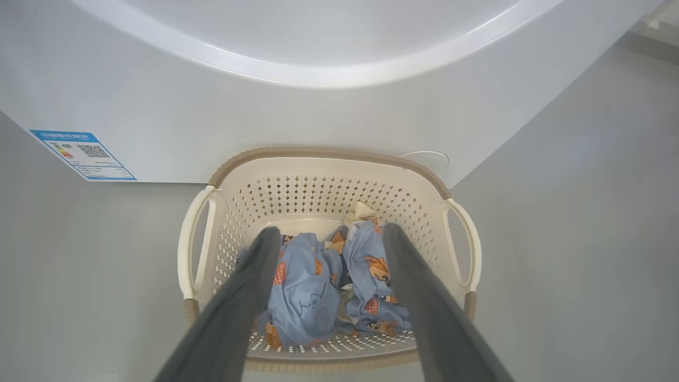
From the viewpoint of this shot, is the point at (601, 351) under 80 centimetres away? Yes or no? yes
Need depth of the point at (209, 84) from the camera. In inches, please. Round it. 9 inches from the camera.
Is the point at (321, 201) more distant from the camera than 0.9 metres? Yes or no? no
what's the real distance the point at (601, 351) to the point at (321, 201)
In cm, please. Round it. 50 centimetres
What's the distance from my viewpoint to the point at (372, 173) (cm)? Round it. 35 centimetres or so.
